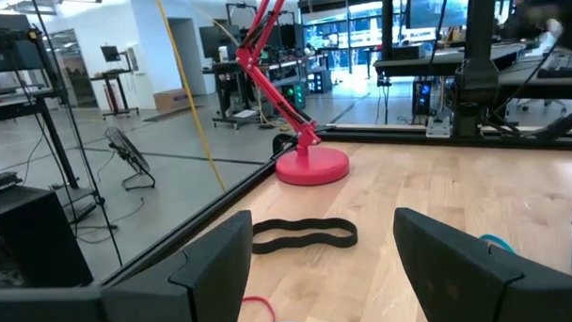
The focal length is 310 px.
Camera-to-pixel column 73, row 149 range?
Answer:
About 361 centimeters.
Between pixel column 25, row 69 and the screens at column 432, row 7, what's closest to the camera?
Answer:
The screens at column 432, row 7 sits closer.
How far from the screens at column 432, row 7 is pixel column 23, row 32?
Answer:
225 centimeters
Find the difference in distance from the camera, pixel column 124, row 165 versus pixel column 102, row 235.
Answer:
134 centimeters more distance.
